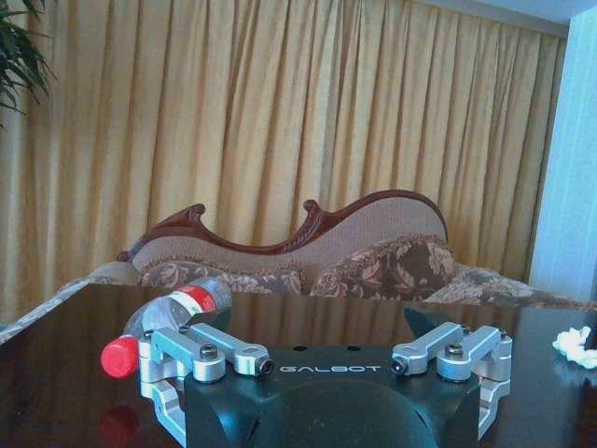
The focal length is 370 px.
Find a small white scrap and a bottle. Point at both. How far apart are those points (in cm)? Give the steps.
Small white scrap: at (571, 341), depth ≈ 52.2 cm
Bottle: at (206, 294), depth ≈ 44.4 cm
Gap across the image ≈ 50.8 cm
Depth gap = 52.2 − 44.4 = 7.8 cm
Distance = √(gap across the image² + depth gap²) = √(50.8² + 7.8²) = 51.4 cm
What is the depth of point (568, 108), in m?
2.21
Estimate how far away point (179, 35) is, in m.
2.15
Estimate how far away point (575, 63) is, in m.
2.19
